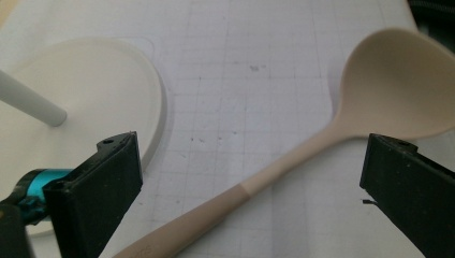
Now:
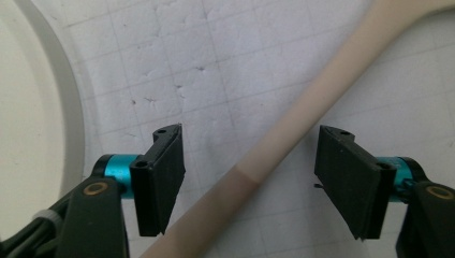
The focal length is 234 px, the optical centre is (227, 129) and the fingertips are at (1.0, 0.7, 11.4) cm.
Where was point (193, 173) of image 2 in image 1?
[210, 188]
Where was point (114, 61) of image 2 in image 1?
[190, 116]
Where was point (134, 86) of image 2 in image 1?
[195, 131]
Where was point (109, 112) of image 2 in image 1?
[176, 140]
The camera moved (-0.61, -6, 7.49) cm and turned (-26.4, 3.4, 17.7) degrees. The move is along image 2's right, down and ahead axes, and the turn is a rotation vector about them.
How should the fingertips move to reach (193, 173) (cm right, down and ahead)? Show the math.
In image 1: (210, 188)
Lens distortion: small
With the camera's turn undone = (210, 188) rotated by (26.4, -3.4, -17.7) degrees = (198, 85)
Disparity in y = 85 − 173 = -88 px
Pixels from centre = 85 − 129 = -44 px
Depth = (focal length × move down − pixels from centre × move ahead) / disparity = (234 × (-6) − (-44) × 7.49) / (-88) = (-1404 − (-329.56)) / (-88) = -1074.44 / (-88) = 12.2 cm
Right of the camera = (x − centre x) × depth / focal length = (193 − 227) × 12.2 / 234 = -1.8 cm
Down from the camera = (y − centre y) × depth / focal length = (173 − 129) × 12.2 / 234 = 2.3 cm
From the fingertips = (right, down, depth) − fingertips = (-1.8, 2.3, 12.2) − (1.0, 0.7, 11.4) = (-2.8, 1.6, 0.8) cm
Between the fingers? maybe
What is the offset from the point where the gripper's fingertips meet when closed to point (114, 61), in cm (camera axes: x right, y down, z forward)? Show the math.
In image 1: (190, 116)
Lens distortion: small
With the camera's turn undone = (190, 116) rotated by (26.4, -3.4, -17.7) degrees = (149, 14)
Disparity in y = 14 − 61 = -47 px
Pixels from centre = 14 − 129 = -115 px
Depth = (focal length × move down − pixels from centre × move ahead) / disparity = (234 × (-6) − (-115) × 7.49) / (-47) = (-1404 − (-861.35)) / (-47) = -542.65 / (-47) = 11.5 cm
Right of the camera = (x − centre x) × depth / focal length = (114 − 227) × 11.5 / 234 = -5.6 cm
Down from the camera = (y − centre y) × depth / focal length = (61 − 129) × 11.5 / 234 = -3.3 cm
From the fingertips = (right, down, depth) − fingertips = (-5.6, -3.3, 11.5) − (1.0, 0.7, 11.4) = (-6.6, -4.0, 0.1) cm
Between the fingers? no
